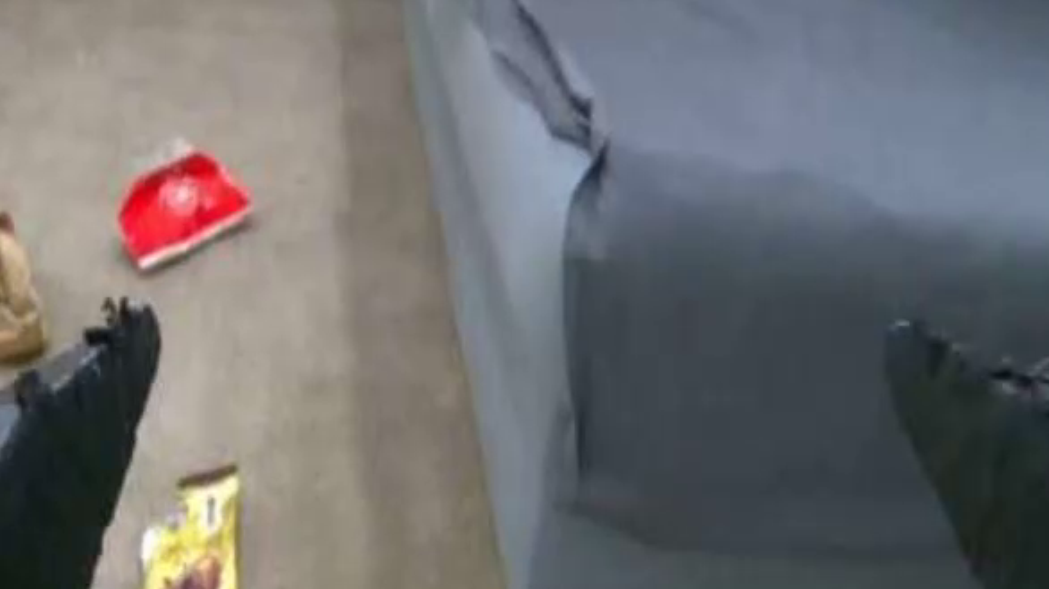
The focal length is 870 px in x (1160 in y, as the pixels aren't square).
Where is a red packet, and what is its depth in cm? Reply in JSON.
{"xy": [185, 203], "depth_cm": 102.1}
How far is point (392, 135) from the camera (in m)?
1.326
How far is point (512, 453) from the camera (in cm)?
66.2
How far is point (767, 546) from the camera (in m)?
0.571
